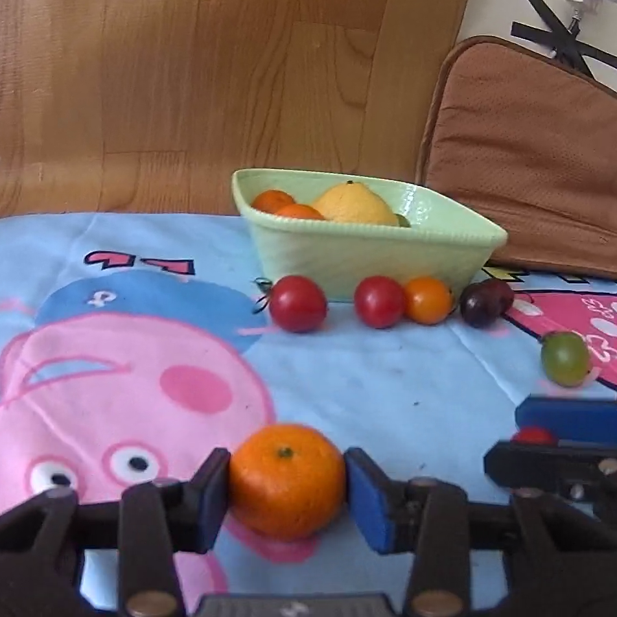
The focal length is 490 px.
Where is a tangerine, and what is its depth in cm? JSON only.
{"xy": [287, 474], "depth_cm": 13.3}
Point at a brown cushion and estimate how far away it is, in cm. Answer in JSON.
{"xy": [525, 140], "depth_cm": 47.1}
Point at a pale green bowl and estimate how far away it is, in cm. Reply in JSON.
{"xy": [449, 240], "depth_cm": 26.0}
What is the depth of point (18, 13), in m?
0.32
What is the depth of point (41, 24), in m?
0.33
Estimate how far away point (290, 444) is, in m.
0.14
